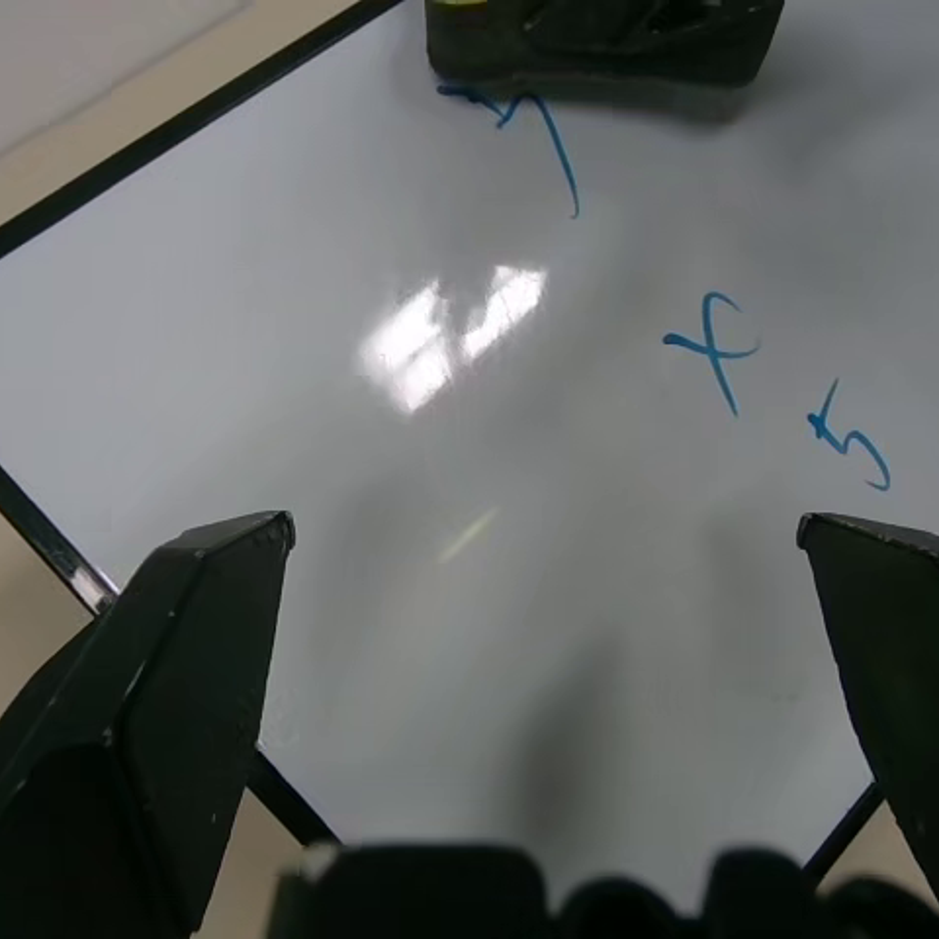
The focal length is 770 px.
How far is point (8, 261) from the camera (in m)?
0.141
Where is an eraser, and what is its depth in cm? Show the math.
Pixel: (607, 30)
Edges: (427, 44), (769, 44)
Apparent size = 769 − 427 = 342 px
True size ≈ 7.2 cm
Depth = focal length × true size / apparent size = 770 × 7.2 / 342 = 16.2 cm
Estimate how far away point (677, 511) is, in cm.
16.6
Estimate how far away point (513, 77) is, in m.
0.166
